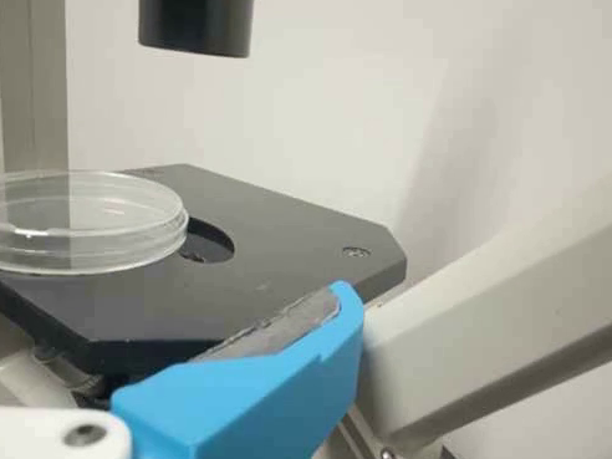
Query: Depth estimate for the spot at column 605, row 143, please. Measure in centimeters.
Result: 34.5
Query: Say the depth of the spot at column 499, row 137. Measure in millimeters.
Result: 371
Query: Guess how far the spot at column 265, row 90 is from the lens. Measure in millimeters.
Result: 447
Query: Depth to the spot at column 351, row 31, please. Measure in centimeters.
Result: 40.1
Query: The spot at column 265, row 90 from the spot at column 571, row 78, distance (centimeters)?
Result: 22.2
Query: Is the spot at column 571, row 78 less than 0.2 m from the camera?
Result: no
